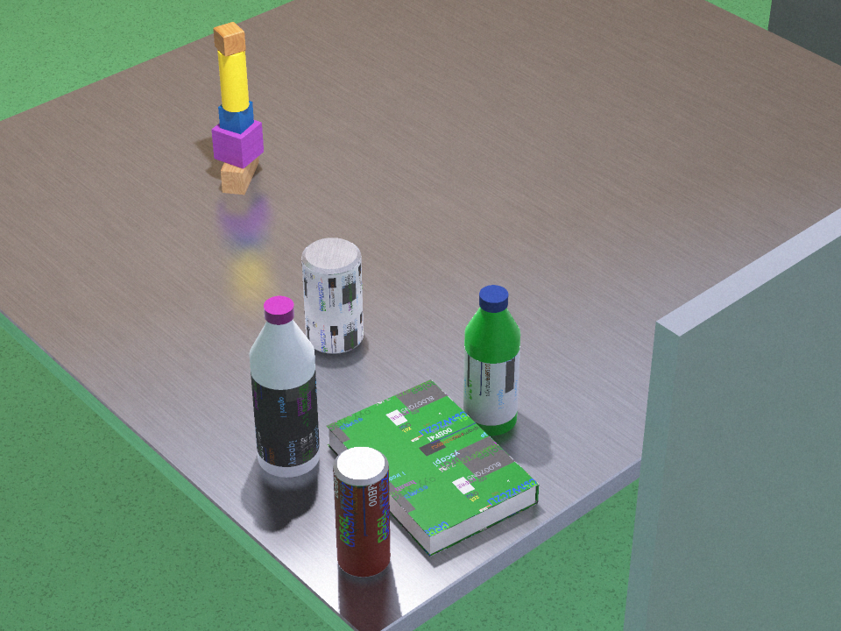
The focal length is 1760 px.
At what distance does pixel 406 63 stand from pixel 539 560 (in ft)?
2.45

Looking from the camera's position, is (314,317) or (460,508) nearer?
(460,508)

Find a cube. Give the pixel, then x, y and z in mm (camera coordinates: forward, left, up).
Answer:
(236, 119), at (2198, 231, 245)

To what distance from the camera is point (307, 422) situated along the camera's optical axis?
180.7 cm

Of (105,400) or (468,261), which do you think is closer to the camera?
(105,400)

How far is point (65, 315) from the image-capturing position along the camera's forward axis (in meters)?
2.05

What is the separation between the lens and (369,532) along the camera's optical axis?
1688 millimetres

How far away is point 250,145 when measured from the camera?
7.304ft

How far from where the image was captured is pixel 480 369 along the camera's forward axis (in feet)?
6.02

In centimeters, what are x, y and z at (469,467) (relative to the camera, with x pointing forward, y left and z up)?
(181.2, -5.1, -15.7)

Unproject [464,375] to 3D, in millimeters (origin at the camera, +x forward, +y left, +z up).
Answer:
(1867, -47, -64)

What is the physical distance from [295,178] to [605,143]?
1.365 feet

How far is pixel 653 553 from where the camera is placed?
4.008ft

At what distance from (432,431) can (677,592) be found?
0.61 m

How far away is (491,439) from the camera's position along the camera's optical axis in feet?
6.05

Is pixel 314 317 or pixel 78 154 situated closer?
pixel 314 317

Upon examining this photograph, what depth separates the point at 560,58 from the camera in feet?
8.22

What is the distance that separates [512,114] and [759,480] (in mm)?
1185
